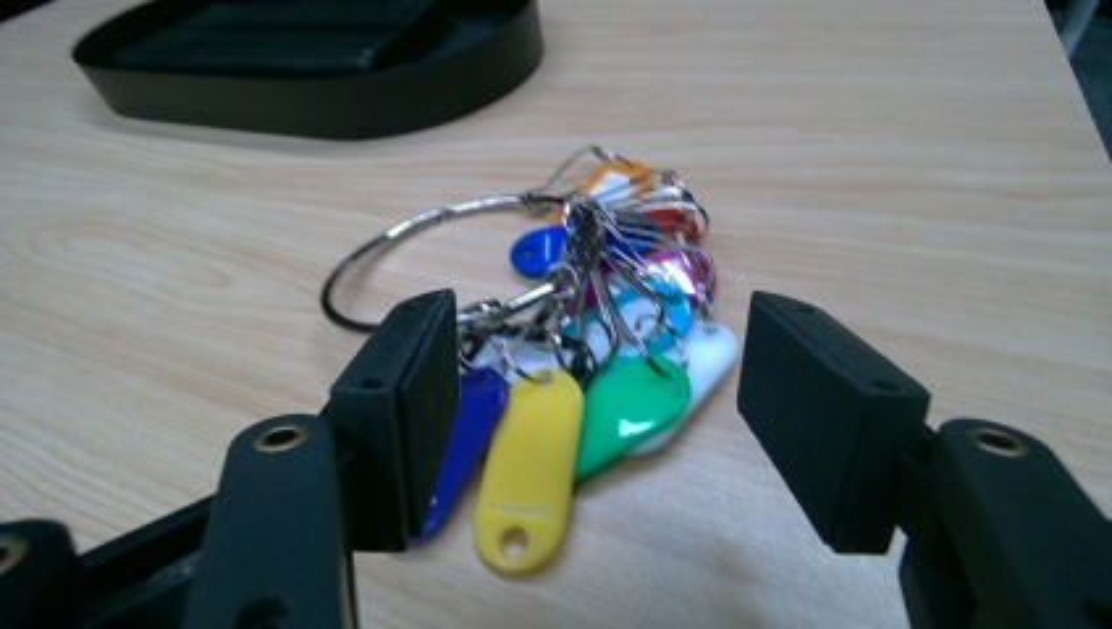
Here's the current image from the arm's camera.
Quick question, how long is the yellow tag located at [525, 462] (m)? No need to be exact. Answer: 0.05 meters
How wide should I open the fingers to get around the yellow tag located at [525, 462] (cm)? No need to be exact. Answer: 2 centimeters
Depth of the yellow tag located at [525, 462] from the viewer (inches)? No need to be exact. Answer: 5 inches
